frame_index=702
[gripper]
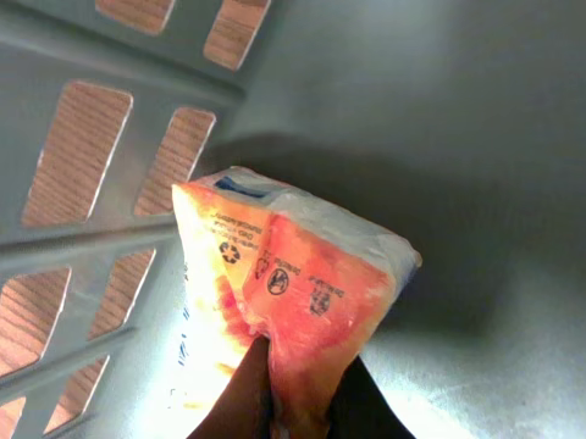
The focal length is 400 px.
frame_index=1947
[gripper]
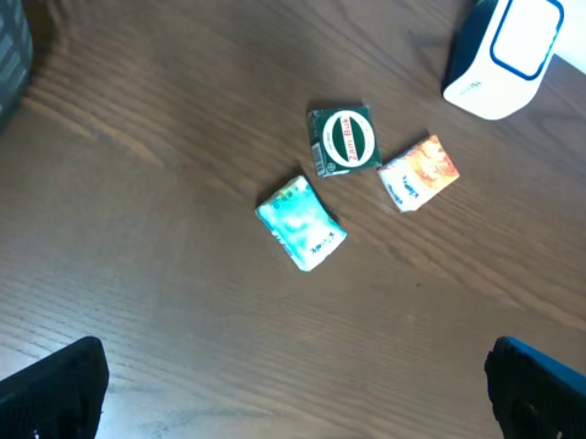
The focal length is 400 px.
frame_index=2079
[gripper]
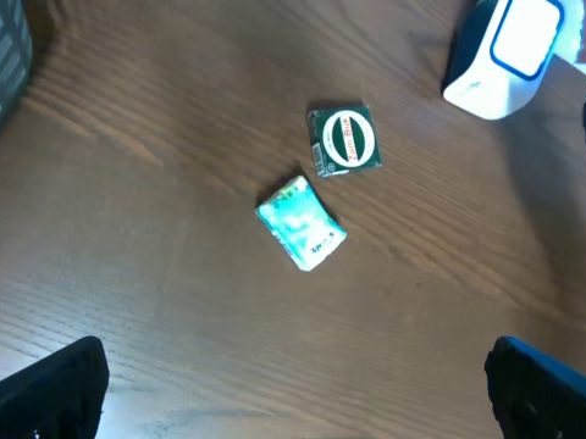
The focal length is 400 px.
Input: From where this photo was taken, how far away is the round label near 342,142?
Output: Roughly 39.0 centimetres from the viewpoint.
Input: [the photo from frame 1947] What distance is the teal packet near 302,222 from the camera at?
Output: 36.1 centimetres from the camera.
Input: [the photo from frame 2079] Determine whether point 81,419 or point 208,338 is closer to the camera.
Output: Point 81,419 is closest.
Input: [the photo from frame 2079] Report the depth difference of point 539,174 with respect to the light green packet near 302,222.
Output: Something like 14.8 centimetres.
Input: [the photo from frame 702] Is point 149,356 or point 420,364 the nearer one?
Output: Point 420,364 is closest.
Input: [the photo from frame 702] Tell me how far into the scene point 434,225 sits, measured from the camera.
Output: Estimated at 10.1 centimetres.
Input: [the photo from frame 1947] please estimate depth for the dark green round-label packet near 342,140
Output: I'd estimate 39.0 centimetres.
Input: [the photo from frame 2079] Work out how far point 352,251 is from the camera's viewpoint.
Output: Its depth is about 41.2 centimetres.
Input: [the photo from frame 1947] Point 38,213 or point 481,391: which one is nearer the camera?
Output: Point 38,213 is nearer.
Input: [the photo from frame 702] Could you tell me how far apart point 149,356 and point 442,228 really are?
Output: They're about 10.1 centimetres apart.
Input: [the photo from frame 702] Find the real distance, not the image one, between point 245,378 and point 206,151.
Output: The distance is about 7.1 centimetres.
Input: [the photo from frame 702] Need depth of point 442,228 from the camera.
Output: 10.0 centimetres.
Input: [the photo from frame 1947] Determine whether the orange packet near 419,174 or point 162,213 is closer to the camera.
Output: Pretty sure it's point 162,213.
